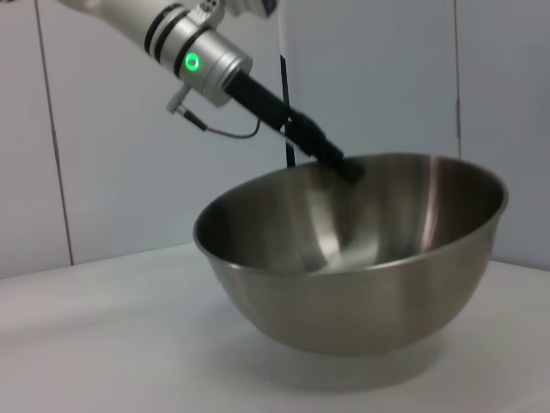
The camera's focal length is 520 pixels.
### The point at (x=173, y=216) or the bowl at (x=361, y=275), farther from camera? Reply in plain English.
My answer is the point at (x=173, y=216).

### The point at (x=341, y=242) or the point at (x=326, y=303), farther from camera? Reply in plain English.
My answer is the point at (x=341, y=242).

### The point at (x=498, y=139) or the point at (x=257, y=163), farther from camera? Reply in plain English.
My answer is the point at (x=257, y=163).

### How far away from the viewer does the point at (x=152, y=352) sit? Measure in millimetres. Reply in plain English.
453 mm, roughly.

